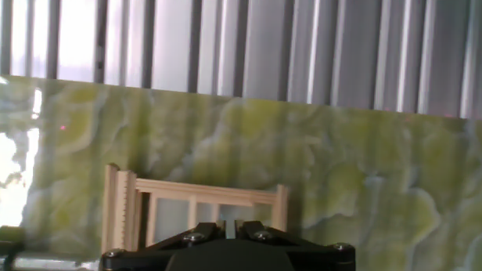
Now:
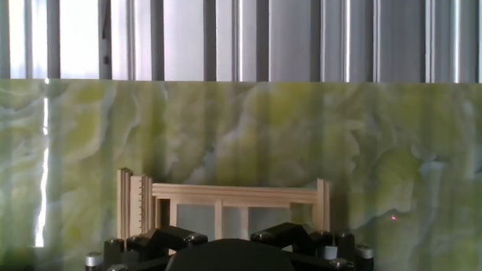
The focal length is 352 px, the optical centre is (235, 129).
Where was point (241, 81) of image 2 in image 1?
[219, 94]
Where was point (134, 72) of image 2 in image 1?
[124, 78]
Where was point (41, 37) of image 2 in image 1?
[42, 40]
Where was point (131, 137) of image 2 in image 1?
[119, 136]
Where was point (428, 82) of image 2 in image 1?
[376, 109]
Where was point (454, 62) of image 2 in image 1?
[399, 93]
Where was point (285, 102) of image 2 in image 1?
[256, 116]
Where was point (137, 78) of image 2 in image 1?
[127, 84]
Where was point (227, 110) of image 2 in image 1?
[205, 118]
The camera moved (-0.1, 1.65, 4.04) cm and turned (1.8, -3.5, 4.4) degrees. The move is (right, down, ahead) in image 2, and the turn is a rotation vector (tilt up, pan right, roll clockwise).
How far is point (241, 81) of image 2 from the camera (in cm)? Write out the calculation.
Match in image 1: (219, 94)
Lens distortion: small
With the camera's turn undone = (219, 94) rotated by (-1.8, 3.5, -4.4) degrees = (238, 106)
Disparity in y = 106 − 81 = 25 px
Pixels from centre = 106 − 129 = -23 px
Depth = (focal length × move down − pixels from centre × move ahead) ÷ disparity = (352 × 1.65 − (-23) × 4.04) ÷ 25 = (580.8 − (-92.92)) ÷ 25 = 673.72 ÷ 25 = 26.9 cm
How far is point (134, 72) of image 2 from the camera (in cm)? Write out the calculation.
Match in image 1: (124, 78)
Lens distortion: small
With the camera's turn undone = (124, 78) rotated by (-1.8, 3.5, -4.4) degrees = (144, 98)
Disparity in y = 98 − 72 = 26 px
Pixels from centre = 98 − 129 = -31 px
Depth = (focal length × move down − pixels from centre × move ahead) ÷ disparity = (352 × 1.65 − (-31) × 4.04) ÷ 26 = (580.8 − (-125.24)) ÷ 26 = 706.04 ÷ 26 = 27.2 cm
